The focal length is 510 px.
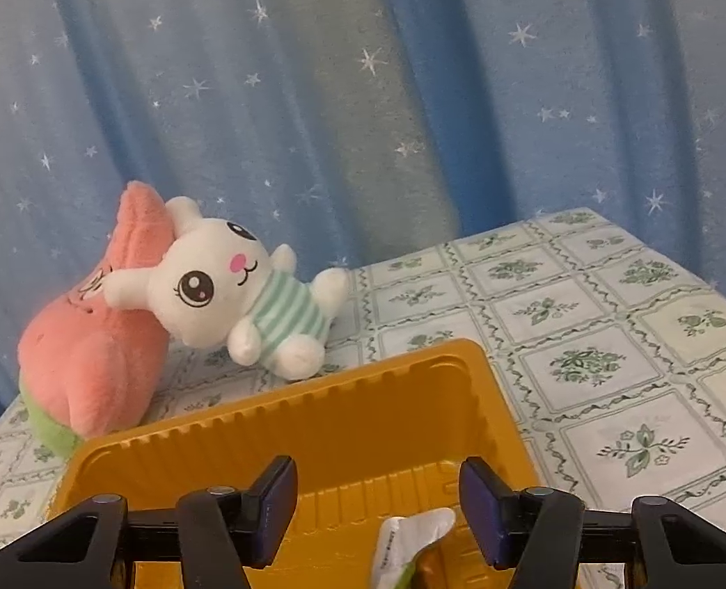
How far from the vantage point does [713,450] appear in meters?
0.235

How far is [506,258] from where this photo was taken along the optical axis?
521 millimetres

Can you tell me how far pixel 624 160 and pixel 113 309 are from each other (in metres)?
0.602

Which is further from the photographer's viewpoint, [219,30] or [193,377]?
[219,30]

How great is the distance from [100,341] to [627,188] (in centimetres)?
62.6

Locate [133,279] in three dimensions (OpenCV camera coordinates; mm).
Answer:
(-184, -15, 390)

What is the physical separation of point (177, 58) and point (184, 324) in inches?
16.60

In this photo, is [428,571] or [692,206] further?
[692,206]

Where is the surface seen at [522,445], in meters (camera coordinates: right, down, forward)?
(0.069, 0.064, 0.210)

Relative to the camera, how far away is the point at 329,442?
29.3cm

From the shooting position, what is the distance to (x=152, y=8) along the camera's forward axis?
0.578 m

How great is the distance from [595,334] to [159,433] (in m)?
0.312

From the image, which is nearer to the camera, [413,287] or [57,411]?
[57,411]

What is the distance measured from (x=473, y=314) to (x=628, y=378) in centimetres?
16.1

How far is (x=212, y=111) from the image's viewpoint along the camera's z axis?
2.121 feet

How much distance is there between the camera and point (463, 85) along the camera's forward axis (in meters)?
0.604

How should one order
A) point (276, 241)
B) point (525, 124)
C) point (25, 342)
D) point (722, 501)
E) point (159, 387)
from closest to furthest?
1. point (722, 501)
2. point (25, 342)
3. point (159, 387)
4. point (525, 124)
5. point (276, 241)

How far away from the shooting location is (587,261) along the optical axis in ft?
1.508

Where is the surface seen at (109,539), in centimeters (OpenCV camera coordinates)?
(-4.1, 3.8, 6.9)

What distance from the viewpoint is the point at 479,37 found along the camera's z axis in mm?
564

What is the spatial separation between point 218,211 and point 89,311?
1.080ft

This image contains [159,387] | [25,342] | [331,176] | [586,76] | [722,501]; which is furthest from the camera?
[331,176]

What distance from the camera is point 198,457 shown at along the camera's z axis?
0.297 metres
